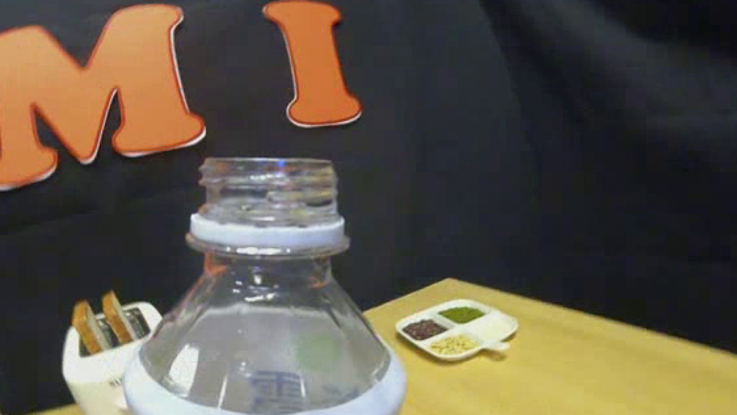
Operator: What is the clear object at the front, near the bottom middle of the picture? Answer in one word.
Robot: bottle
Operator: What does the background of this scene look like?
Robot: It is a dark backdrop with large orange letters on it.
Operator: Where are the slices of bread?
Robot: in the white toaster
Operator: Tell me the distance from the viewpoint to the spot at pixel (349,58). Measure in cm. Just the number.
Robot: 83.1
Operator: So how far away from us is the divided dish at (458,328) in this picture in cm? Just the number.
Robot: 63.2
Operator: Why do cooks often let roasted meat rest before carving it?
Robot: Resting helps the meat keep more of its juices when it is cut.
